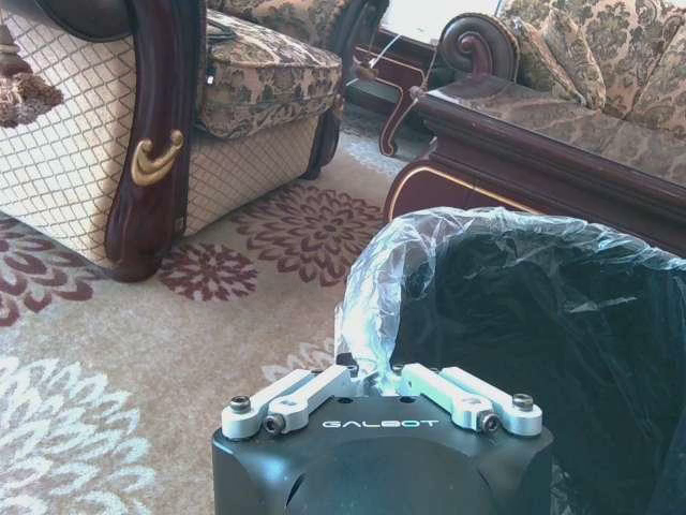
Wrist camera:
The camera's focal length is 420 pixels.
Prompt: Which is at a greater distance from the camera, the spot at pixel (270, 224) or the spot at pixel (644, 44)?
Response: the spot at pixel (644, 44)

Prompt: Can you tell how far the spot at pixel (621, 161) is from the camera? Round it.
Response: 21 in

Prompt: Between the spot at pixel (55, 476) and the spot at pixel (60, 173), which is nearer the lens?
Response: the spot at pixel (55, 476)

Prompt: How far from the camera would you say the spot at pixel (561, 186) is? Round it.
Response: 23 in

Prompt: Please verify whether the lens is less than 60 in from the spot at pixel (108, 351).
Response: yes

